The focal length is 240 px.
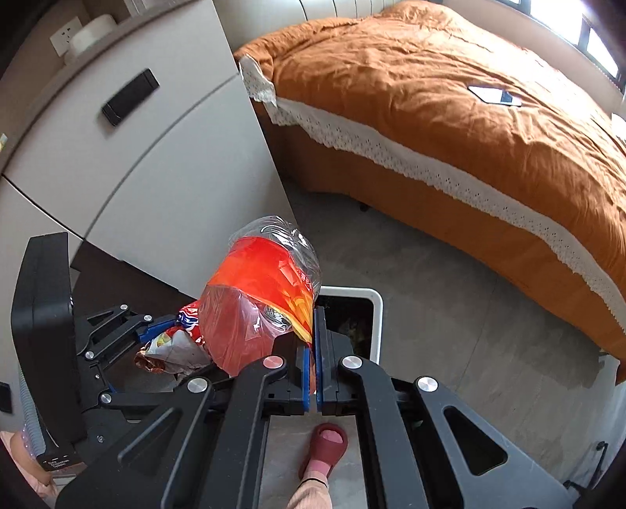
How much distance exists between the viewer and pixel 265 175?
0.484m

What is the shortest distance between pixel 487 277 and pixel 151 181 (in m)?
0.965

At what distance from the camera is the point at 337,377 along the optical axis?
0.246 ft

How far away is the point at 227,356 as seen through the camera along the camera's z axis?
0.102 metres

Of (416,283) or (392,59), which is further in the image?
(416,283)

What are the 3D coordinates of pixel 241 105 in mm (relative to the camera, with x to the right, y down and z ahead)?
(-117, -250, 329)

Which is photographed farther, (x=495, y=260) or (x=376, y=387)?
(x=495, y=260)

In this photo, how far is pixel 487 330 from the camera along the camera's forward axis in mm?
622

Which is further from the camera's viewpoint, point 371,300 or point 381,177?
point 381,177

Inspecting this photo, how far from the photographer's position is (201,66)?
22.3cm

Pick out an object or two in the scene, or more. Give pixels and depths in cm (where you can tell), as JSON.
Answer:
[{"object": "red slipper", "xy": [326, 442], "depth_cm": 53.2}, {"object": "clear plastic bottle", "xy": [262, 297]}]

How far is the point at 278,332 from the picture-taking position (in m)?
0.099

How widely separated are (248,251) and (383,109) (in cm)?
43.0

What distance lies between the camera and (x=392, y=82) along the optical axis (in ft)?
1.247

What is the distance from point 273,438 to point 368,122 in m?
0.895

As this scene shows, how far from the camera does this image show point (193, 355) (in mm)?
143

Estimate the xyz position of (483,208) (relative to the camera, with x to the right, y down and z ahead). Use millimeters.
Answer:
(376, -107, 422)

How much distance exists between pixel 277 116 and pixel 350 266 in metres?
0.515
